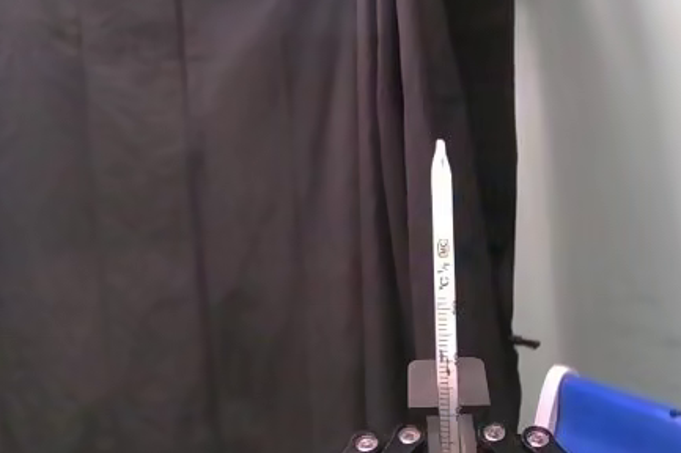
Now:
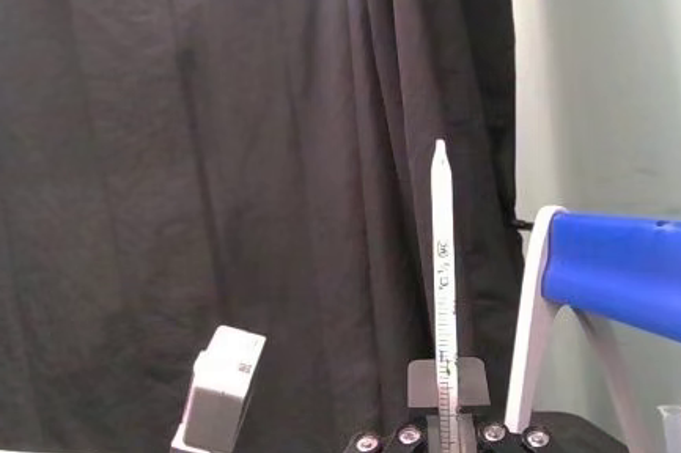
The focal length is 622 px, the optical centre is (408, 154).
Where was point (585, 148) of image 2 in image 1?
[583, 268]
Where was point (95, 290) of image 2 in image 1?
[81, 390]
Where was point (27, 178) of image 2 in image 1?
[25, 270]
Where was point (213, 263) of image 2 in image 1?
[205, 367]
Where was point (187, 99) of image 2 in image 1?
[193, 200]
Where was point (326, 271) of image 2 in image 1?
[319, 382]
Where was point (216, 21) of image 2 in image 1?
[228, 124]
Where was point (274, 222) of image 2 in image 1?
[270, 328]
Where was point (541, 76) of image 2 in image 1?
[541, 191]
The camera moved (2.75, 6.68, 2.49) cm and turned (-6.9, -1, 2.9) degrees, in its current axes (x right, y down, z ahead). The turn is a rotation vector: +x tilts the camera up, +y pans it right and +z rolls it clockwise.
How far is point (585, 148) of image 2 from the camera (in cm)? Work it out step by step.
Match in image 1: (583, 268)
Lens distortion: small
With the camera's turn undone = (583, 268) rotated by (6.9, 1, -2.9) degrees = (596, 183)
Disparity in y = 183 − 148 = 35 px
Pixels from centre = 183 − 154 = 29 px
Depth = (focal length × move down − pixels from centre × move ahead) ÷ disparity = (622 × 6.68 − 29 × 2.49) ÷ 35 = (4154.96 − 72.21) ÷ 35 = 4082.75 ÷ 35 = 116.7 cm
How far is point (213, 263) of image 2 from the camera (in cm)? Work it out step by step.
Match in image 1: (205, 367)
Lens distortion: small
With the camera's turn undone = (205, 367) rotated by (6.9, 1, -2.9) degrees = (232, 295)
Disparity in y = 295 − 263 = 32 px
Pixels from centre = 295 − 154 = 141 px
Depth = (focal length × move down − pixels from centre × move ahead) ÷ disparity = (622 × 6.68 − 141 × 2.49) ÷ 32 = (4154.96 − 351.09) ÷ 32 = 3803.87 ÷ 32 = 118.9 cm
